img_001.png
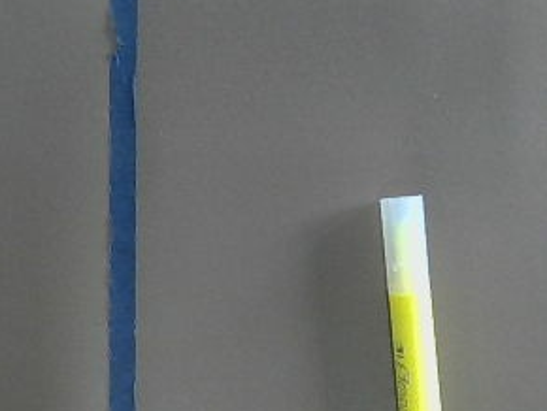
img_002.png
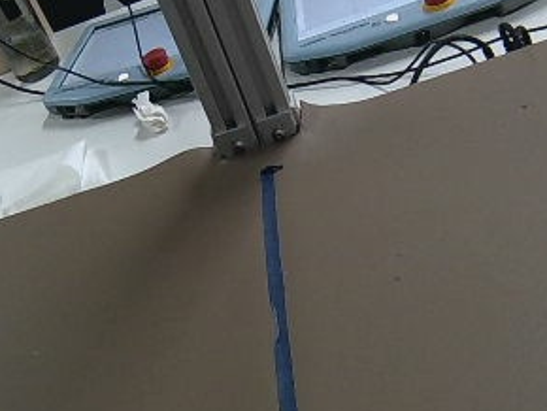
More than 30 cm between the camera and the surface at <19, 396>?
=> Yep
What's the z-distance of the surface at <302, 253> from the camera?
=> 56.5 cm
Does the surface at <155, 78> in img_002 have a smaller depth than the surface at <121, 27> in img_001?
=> Nope
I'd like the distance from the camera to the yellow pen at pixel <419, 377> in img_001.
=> 32.3 cm
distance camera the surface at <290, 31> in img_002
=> 100.8 cm
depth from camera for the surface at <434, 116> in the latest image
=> 64.1 cm
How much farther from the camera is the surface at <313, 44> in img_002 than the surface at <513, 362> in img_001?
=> 62.7 cm
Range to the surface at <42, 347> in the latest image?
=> 57.7 cm
